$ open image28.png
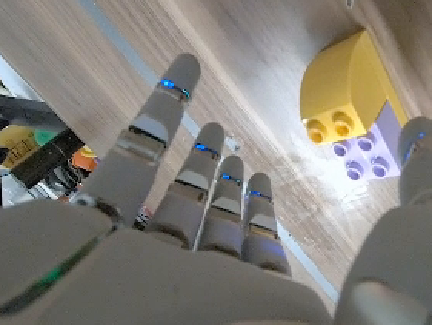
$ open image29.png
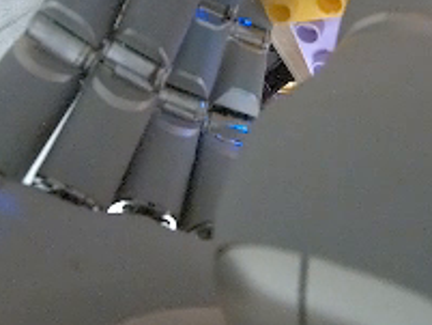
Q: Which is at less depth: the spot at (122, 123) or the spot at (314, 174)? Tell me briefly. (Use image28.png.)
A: Pretty sure it's the spot at (314, 174).
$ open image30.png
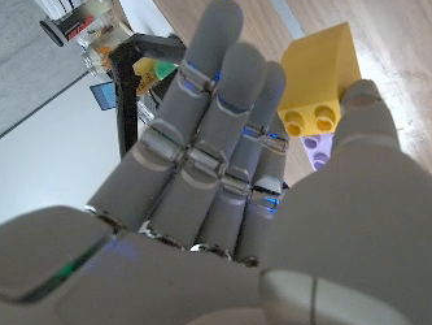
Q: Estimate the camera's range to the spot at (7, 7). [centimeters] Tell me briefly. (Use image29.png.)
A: Around 134.7 centimeters.
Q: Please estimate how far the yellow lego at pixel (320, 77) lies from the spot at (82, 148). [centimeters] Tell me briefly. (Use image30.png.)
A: Around 230.6 centimeters.
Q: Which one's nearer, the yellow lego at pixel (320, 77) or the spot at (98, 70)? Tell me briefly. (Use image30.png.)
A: The yellow lego at pixel (320, 77) is nearer.
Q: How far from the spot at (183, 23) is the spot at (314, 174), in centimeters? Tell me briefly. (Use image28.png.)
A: roughly 13.3 centimeters
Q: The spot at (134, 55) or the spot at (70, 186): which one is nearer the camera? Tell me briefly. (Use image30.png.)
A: The spot at (134, 55) is nearer the lens.
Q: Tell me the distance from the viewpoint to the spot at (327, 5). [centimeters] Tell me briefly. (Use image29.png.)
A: It's about 13.0 centimeters away.
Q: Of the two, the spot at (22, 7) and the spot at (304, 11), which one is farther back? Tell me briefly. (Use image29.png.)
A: The spot at (22, 7) is further.
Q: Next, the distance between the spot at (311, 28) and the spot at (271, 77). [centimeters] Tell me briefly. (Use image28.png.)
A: They're about 4.5 centimeters apart.
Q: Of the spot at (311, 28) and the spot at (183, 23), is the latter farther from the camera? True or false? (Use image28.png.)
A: true
